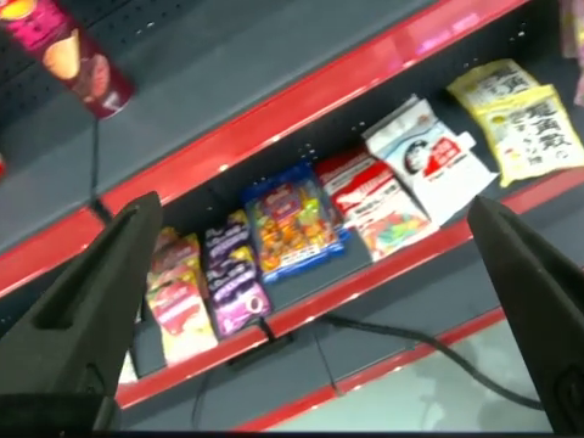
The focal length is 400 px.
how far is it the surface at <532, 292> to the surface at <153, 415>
They're about 128.4 cm apart.
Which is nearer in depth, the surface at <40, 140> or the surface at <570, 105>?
Going with the surface at <40, 140>.
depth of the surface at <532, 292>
Roughly 9.6 cm.
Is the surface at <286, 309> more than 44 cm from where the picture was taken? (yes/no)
Yes.
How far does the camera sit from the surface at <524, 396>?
The depth is 97.0 cm.
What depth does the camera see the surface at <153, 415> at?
About 115.8 cm from the camera.
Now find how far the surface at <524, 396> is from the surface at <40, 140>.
I'd say 113.9 cm.
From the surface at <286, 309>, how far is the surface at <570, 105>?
I get 64.0 cm.
